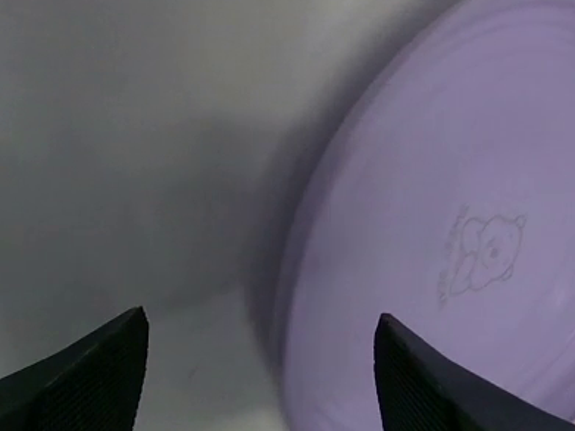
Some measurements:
depth at the purple plate at pixel (518, 221) - 20.6 centimetres
viewer distance to the point at (71, 296) - 14.0 centimetres
the point at (84, 378) depth estimate - 10.1 centimetres
the point at (343, 261) depth (from camera) - 17.5 centimetres
